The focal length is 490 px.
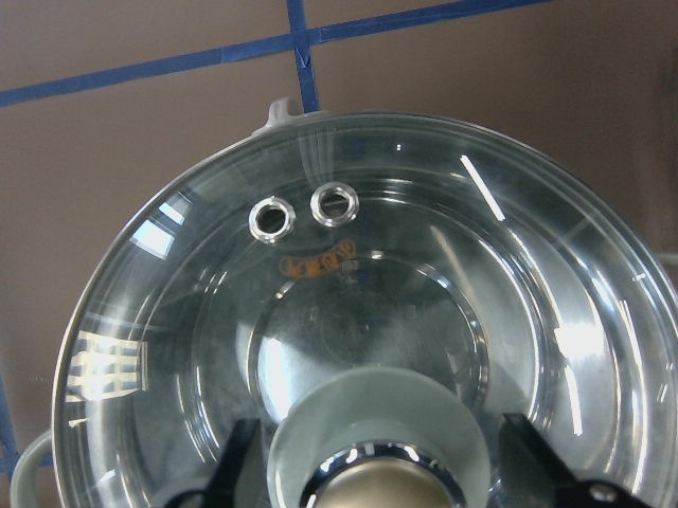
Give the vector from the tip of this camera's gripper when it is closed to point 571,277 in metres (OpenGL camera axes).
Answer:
(0.081, 0.049, -0.038)

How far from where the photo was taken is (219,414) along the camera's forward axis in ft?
0.828

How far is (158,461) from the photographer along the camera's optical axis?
0.691 ft

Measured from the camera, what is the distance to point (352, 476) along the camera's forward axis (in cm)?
12.5

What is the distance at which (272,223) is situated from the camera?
0.702 feet

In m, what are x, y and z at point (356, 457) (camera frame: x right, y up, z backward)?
(0.003, -0.054, -0.128)

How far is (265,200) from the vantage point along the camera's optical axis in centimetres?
20.0

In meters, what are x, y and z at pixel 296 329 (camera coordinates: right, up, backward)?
(-0.027, -0.043, -0.268)

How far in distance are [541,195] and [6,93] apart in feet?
1.067

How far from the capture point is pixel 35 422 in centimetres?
32.4

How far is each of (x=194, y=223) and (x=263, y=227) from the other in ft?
0.100

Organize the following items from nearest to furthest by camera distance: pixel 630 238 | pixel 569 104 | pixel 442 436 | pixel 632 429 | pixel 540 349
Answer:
pixel 442 436 < pixel 630 238 < pixel 632 429 < pixel 540 349 < pixel 569 104

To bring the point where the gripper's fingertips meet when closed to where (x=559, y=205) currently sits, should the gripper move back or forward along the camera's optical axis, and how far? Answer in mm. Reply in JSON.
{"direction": "forward", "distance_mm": 20}

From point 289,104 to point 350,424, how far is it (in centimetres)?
21.8

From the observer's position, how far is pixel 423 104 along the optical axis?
305 millimetres

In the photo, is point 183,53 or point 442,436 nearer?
point 442,436

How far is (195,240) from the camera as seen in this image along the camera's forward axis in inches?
7.83

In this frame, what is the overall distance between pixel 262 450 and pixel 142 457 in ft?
0.330

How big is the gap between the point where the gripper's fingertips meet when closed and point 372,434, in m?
0.024

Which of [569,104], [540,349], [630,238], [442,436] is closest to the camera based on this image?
[442,436]

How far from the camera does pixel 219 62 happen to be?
0.305 m

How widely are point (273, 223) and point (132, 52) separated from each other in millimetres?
177

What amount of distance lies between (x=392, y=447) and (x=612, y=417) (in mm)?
124

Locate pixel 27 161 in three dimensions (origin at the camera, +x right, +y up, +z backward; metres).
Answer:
(-0.204, 0.057, -0.312)

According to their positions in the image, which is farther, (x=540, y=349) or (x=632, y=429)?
(x=540, y=349)

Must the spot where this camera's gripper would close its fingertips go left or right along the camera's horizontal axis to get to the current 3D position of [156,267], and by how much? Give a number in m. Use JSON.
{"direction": "left", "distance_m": 0.085}

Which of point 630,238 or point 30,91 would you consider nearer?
point 630,238
